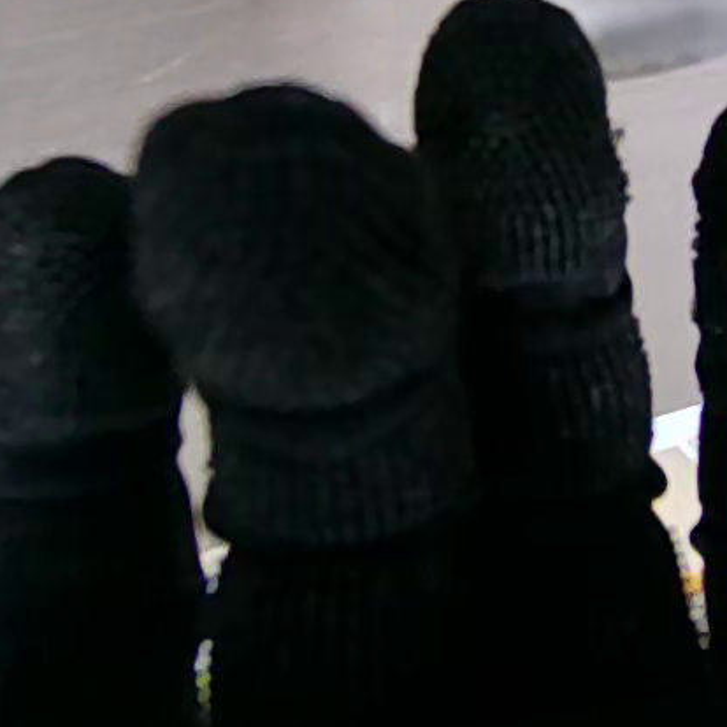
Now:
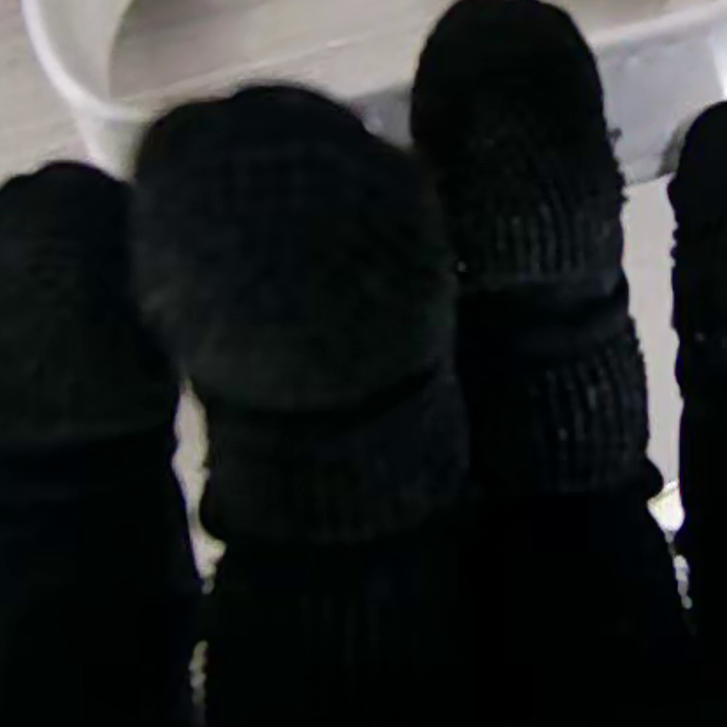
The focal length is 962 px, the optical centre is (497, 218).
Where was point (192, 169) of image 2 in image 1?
on the gripper
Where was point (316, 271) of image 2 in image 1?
on the gripper
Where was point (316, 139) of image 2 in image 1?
on the gripper
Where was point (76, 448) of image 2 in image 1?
on the gripper
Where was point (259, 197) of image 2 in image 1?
on the gripper
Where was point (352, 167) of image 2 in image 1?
on the gripper
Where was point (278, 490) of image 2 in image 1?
on the gripper
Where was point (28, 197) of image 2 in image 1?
on the gripper
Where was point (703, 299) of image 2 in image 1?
on the gripper
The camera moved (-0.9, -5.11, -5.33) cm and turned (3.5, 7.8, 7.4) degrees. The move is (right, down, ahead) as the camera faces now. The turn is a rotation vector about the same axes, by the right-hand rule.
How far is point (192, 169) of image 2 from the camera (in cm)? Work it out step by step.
Match in image 1: it moves with the camera, so can't triangulate
Estimated depth ≈ 6.2 cm
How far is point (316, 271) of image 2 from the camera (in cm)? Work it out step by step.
Match in image 1: it moves with the camera, so can't triangulate
Estimated depth ≈ 6.1 cm
